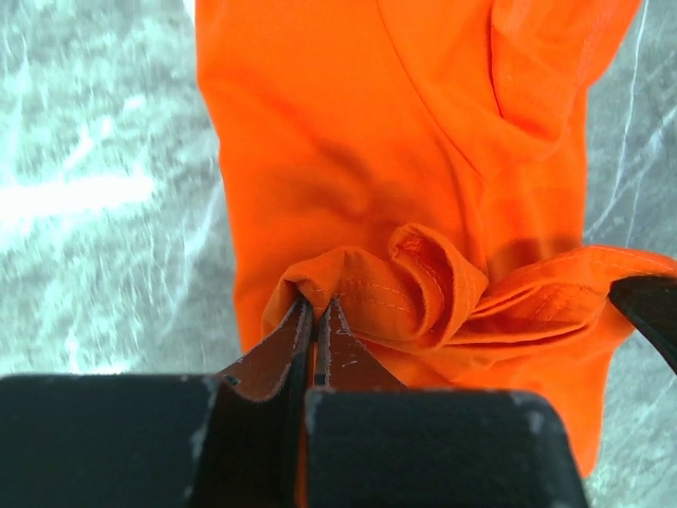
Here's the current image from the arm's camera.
the orange t-shirt at (x=349, y=159) / the spot at (x=596, y=87) distance:
165 mm
the orange t-shirt at (x=349, y=159) depth from viewpoint:
188 mm
the spot at (x=627, y=197) depth:
260 mm
distance between the spot at (x=333, y=128) and the spot at (x=627, y=197):
202 mm
the spot at (x=216, y=257)-to-spot at (x=596, y=87) depth gap:
57 mm
the spot at (x=333, y=128) depth estimate:
184 mm
the spot at (x=54, y=297) depth estimate:
164 mm
real distance the spot at (x=185, y=331) to the spot at (x=54, y=297):
52 mm
